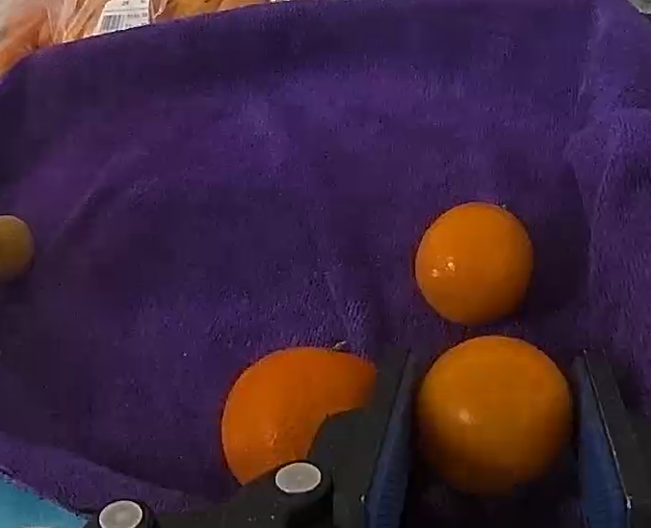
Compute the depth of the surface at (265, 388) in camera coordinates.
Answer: 126 mm
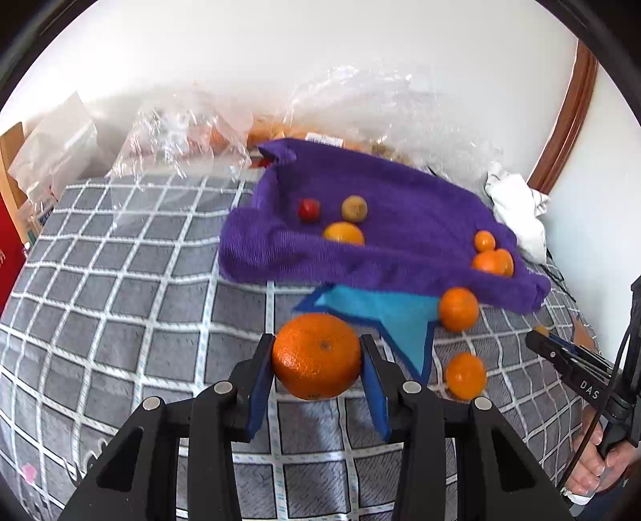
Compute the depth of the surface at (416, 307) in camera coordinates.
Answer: 197 mm
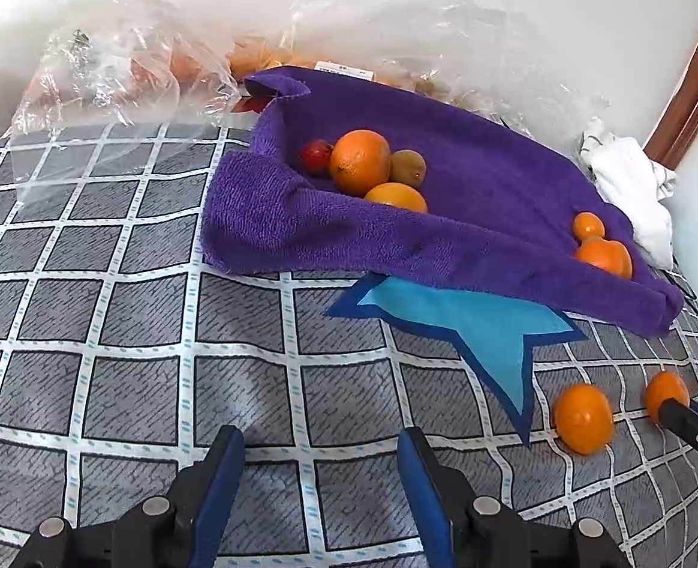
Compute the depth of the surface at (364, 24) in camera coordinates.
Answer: 333 mm
